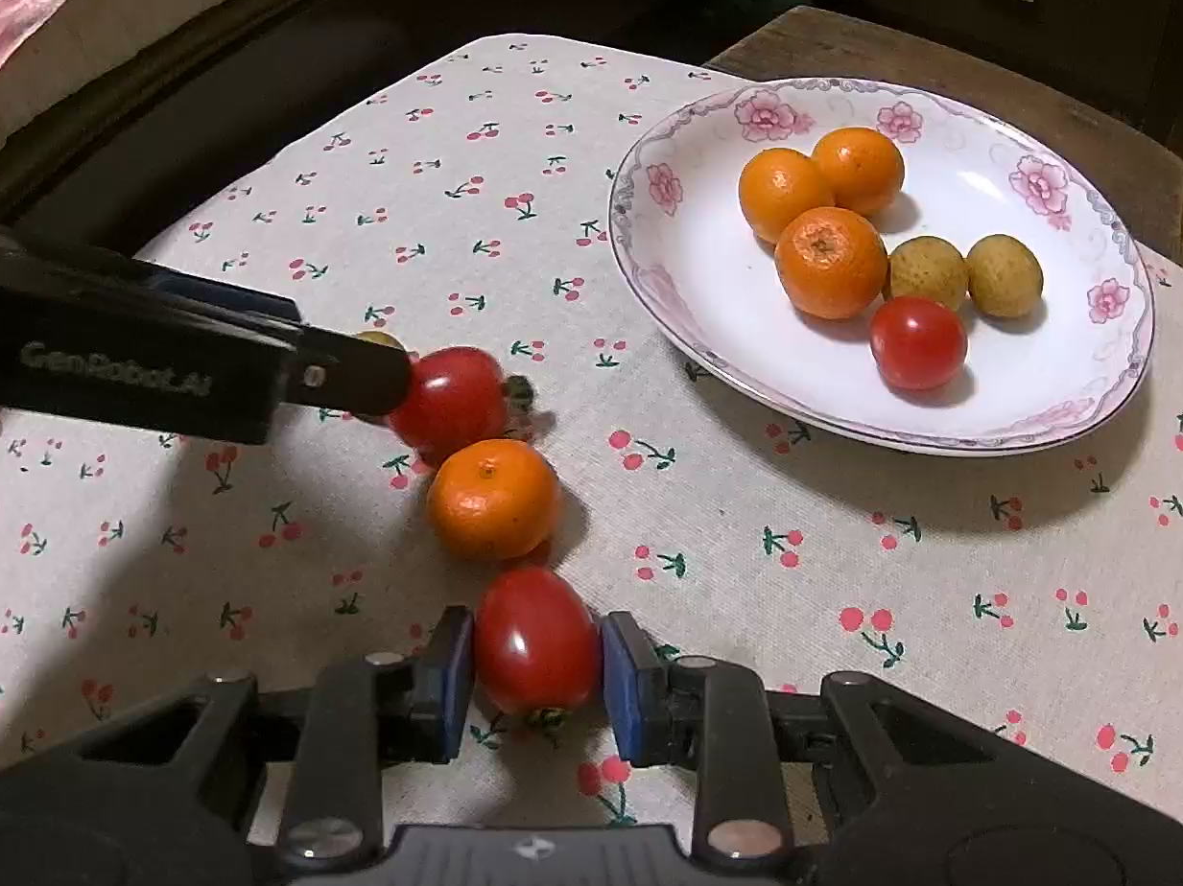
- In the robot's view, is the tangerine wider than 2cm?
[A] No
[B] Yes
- [B] Yes
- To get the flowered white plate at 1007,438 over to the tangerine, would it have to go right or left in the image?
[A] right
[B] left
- [B] left
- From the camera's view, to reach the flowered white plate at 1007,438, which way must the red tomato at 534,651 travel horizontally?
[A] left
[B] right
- [B] right
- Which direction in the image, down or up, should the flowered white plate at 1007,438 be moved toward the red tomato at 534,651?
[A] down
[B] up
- [A] down
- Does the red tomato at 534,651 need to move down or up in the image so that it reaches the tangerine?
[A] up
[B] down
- [A] up
